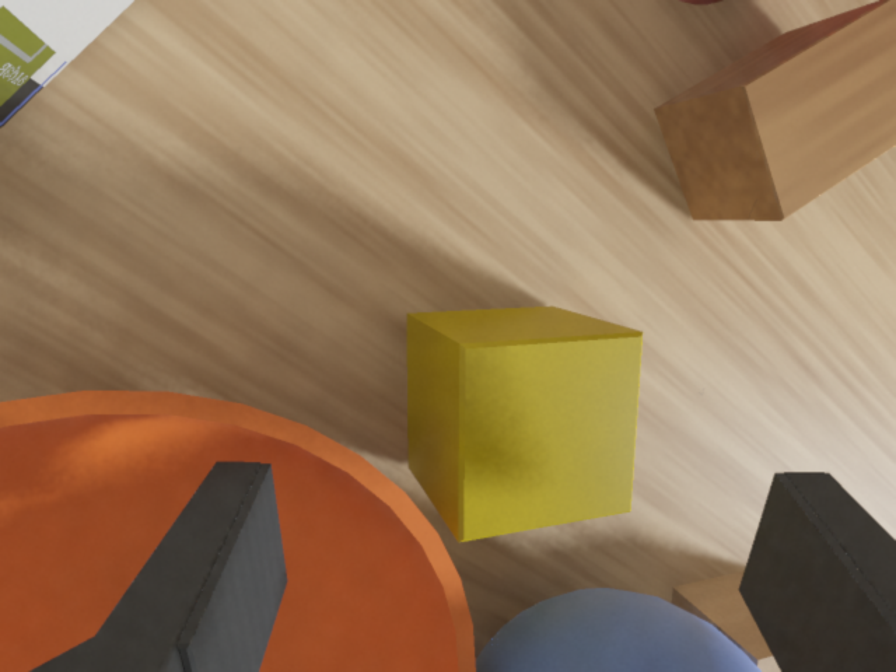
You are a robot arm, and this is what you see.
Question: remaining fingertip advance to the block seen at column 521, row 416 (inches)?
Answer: roughly 0.5 inches

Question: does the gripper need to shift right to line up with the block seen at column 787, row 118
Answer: yep

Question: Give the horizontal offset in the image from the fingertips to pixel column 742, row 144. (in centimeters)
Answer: 4.3 centimeters to the right

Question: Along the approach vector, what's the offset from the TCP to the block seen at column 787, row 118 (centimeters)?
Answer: roughly 4.8 centimeters

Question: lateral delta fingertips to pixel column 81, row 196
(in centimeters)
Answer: 6.9 centimeters to the left

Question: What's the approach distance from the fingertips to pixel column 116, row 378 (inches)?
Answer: roughly 0.9 inches

